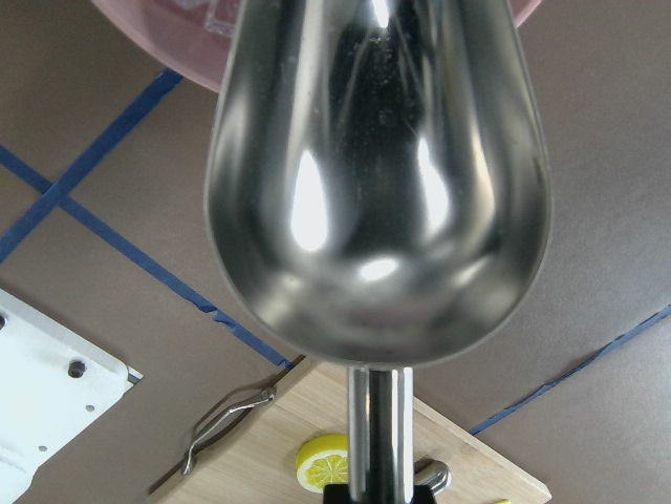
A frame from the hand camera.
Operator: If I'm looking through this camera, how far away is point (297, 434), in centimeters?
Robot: 40.3
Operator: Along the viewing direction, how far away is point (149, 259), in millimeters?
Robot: 321
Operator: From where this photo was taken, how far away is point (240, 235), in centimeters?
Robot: 11.2
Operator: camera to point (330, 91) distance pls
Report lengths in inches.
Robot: 4.0
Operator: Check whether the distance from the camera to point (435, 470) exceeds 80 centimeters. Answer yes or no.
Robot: no
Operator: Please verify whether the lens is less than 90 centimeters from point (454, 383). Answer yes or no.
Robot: yes
